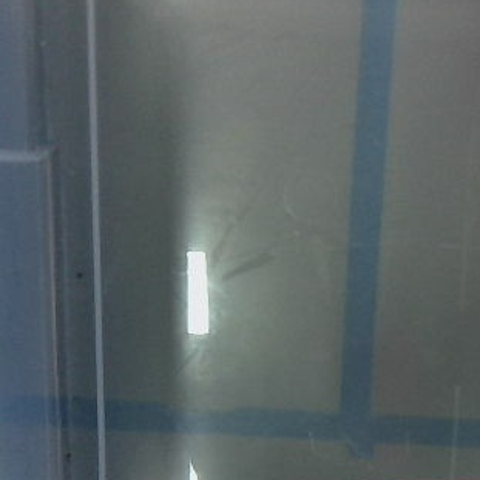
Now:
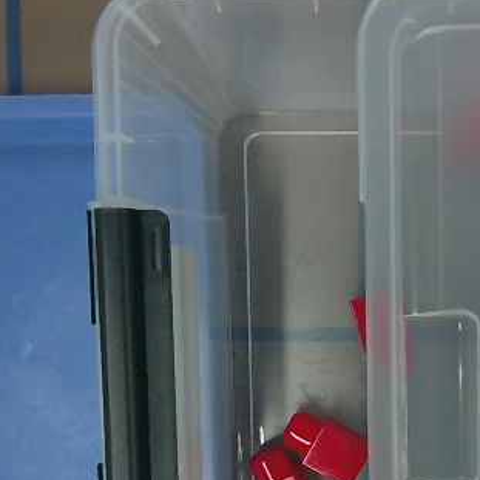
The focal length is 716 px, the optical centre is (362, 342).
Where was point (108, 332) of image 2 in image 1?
out of view
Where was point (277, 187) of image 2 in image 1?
[166, 94]
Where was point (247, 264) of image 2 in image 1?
[97, 267]
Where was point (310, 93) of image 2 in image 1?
out of view
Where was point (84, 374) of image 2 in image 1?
out of view
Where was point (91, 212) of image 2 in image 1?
out of view
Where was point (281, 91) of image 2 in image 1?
out of view
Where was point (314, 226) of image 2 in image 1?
[249, 189]
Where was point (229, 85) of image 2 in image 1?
out of view
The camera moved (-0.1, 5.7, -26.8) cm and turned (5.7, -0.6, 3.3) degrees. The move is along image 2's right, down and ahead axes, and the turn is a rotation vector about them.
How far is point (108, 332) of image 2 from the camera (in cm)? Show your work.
In image 1: out of view, so can't triangulate
Estimated depth ≈ 31.9 cm
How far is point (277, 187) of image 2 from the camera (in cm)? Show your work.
In image 1: (166, 94)
Lens distortion: small
Without the rotation = (166, 94) rotated by (-5.7, 0.6, -3.3) degrees = (168, 183)
Disparity in x = 168 - 277 = -109 px
Pixels from centre = 168 - 362 = -194 px
Depth = (focal length * move right - pixels from centre * move ahead) / disparity = (716 * (-0.1) - (-194) * (-26.8)) / (-109) = (-71.6 - 5199.2) / (-109) = -5270.8 / (-109) = 48.4 cm
